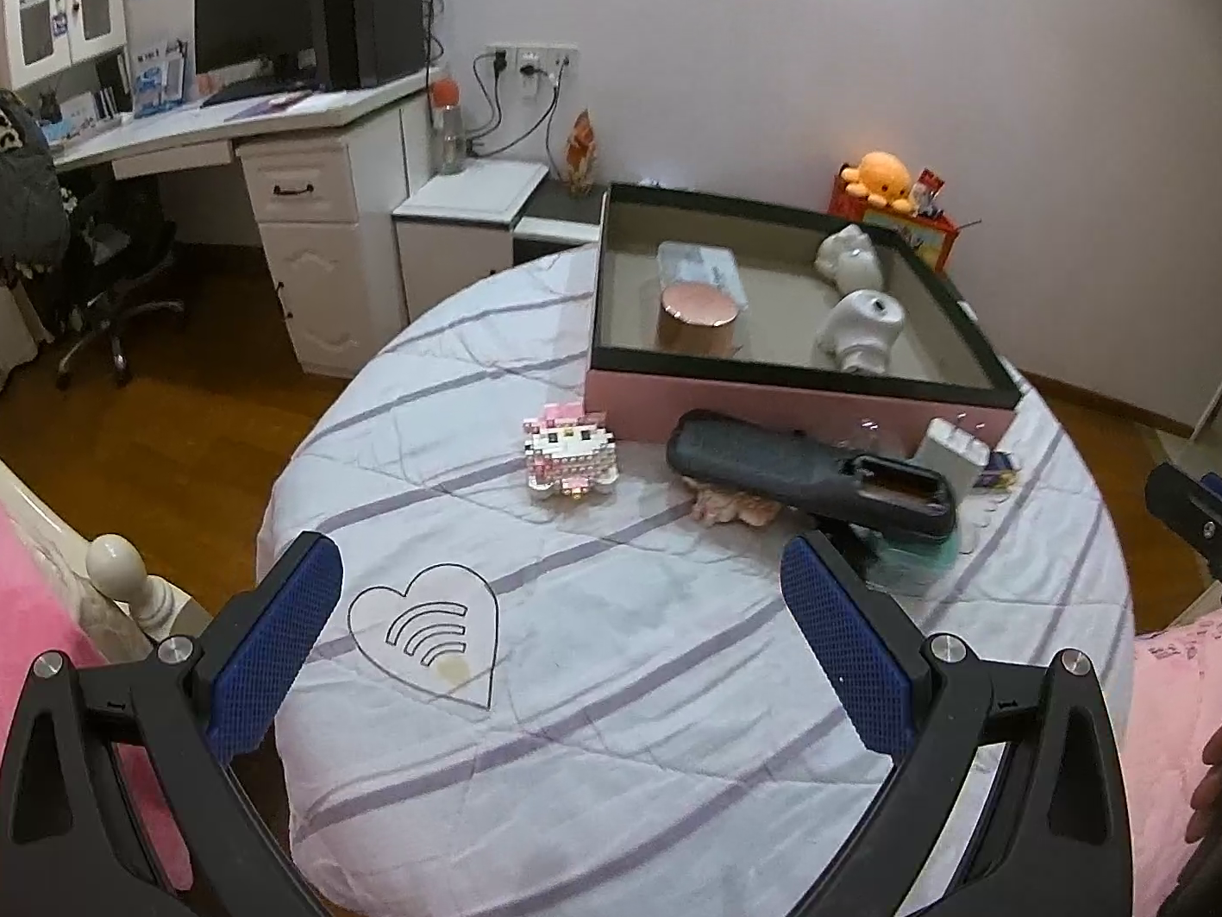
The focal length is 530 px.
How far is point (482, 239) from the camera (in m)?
1.179
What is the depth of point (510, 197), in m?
1.233
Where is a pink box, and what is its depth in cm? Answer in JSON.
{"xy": [792, 406], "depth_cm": 25.7}
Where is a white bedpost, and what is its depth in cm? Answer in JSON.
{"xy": [115, 565], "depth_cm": 34.8}
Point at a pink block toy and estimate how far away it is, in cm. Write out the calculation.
Pixel: (569, 453)
Edge pixels: (525, 456), (616, 448)
Size in pixels = √((616 − 525)² + (456 − 448)²) = 91 px
Real size ≈ 4.3 cm
Depth = focal length × real size / size in pixels = 530 × 4.3 / 91 = 25.0 cm
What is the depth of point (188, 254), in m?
1.861
